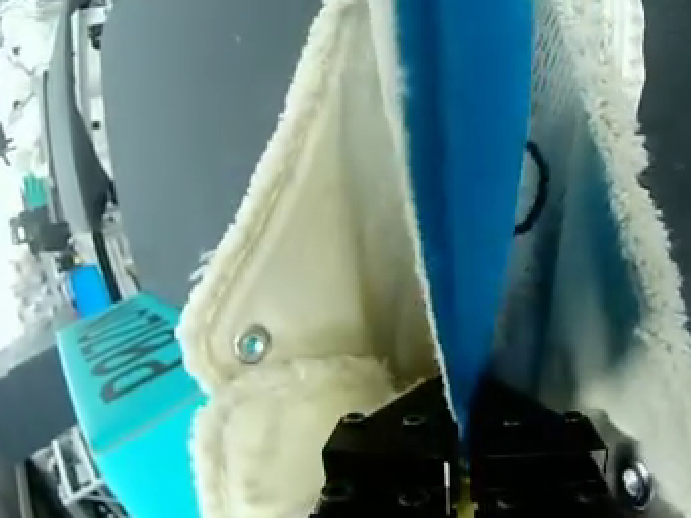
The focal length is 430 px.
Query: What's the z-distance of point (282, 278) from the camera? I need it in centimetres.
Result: 10.4 centimetres
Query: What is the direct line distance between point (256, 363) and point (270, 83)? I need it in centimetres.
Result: 16.0 centimetres
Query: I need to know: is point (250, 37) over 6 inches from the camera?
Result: Yes
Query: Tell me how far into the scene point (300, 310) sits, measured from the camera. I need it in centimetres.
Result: 11.0 centimetres
